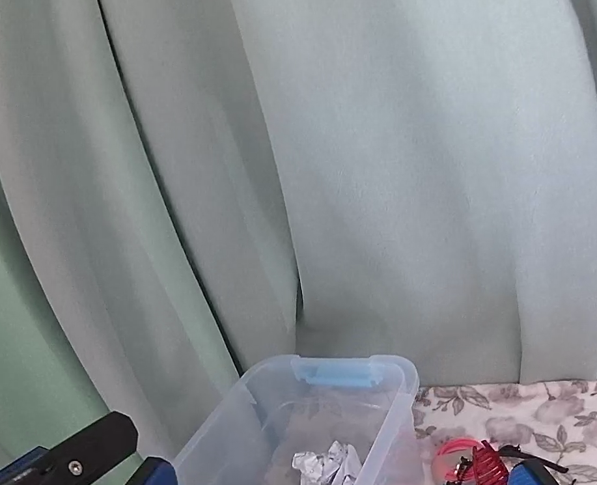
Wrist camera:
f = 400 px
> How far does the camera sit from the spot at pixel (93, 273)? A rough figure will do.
0.37 m
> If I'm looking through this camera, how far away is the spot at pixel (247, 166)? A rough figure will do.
0.43 m
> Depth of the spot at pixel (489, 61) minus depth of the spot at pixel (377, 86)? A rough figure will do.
-0.05 m
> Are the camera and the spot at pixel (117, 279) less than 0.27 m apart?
No
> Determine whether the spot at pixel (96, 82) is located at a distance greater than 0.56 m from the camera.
No
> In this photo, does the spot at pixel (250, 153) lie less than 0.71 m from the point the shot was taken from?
Yes
